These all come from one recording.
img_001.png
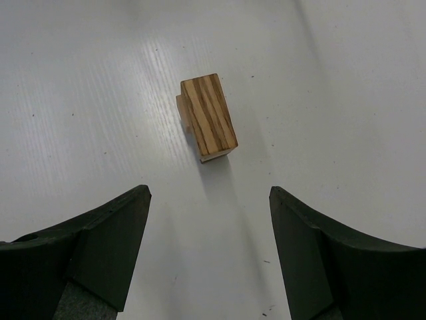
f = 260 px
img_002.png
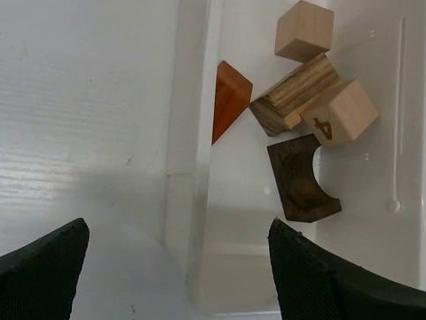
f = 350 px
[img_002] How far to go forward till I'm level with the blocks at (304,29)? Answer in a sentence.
Counting only the direction the gripper points, the blocks at (304,29) is ahead of the jaw tips by 6.3 in.
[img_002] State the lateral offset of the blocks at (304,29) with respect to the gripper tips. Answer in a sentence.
Taken left-right from the claw, the blocks at (304,29) is located 3.4 in to the right.
